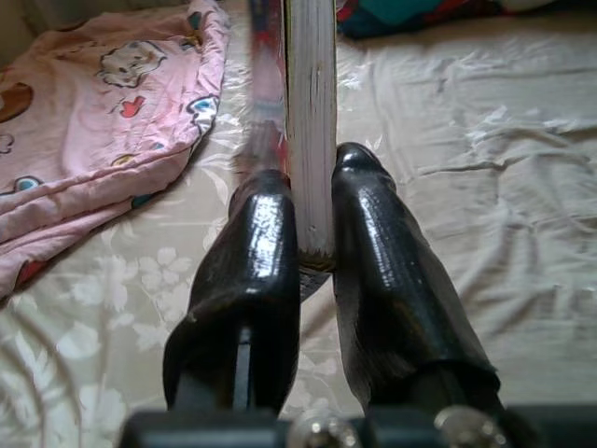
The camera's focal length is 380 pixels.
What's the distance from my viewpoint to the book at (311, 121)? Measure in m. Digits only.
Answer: 0.072
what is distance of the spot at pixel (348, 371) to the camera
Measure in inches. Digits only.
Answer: 3.1
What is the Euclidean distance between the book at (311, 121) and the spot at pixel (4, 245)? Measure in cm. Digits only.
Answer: 64.0
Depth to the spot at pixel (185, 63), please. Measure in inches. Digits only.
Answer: 35.4
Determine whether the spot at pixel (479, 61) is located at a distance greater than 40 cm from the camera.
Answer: yes
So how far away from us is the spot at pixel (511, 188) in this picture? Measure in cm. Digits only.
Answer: 55.4
